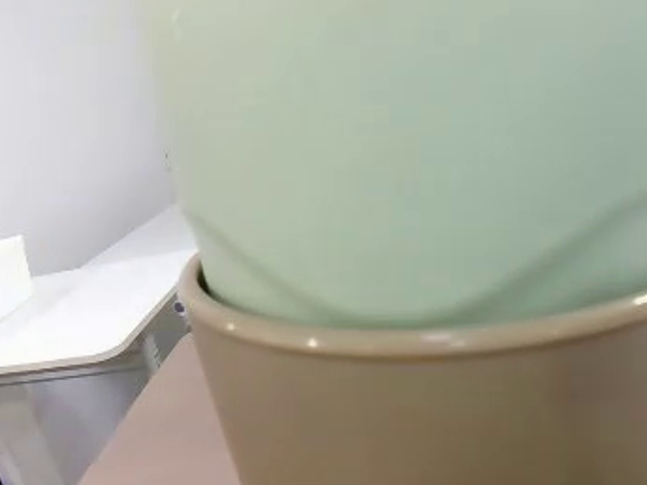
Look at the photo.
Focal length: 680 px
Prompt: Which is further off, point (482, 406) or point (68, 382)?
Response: point (68, 382)

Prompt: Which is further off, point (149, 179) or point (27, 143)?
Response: point (149, 179)

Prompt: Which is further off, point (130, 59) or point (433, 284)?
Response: point (130, 59)

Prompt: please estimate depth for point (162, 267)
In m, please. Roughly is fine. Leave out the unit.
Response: 1.6

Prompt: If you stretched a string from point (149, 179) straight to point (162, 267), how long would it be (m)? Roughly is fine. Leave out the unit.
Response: 1.8

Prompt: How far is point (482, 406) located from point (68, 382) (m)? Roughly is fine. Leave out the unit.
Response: 2.3

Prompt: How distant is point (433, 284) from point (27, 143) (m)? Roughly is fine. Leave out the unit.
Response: 2.4

